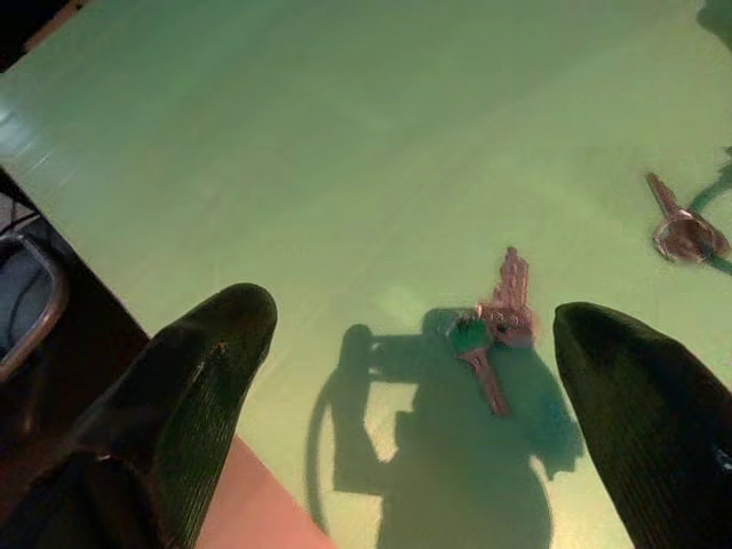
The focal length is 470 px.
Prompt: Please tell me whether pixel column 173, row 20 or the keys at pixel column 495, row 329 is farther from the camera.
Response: Pixel column 173, row 20 is farther.

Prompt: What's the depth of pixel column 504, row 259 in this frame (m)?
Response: Depth: 0.217 m.

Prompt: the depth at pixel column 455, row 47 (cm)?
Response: That's 29.1 cm.

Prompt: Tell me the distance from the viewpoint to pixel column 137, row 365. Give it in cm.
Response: Approximately 6.9 cm.

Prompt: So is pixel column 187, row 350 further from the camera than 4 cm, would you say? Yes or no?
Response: yes

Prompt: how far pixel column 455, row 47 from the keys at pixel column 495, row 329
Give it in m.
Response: Roughly 0.191 m.

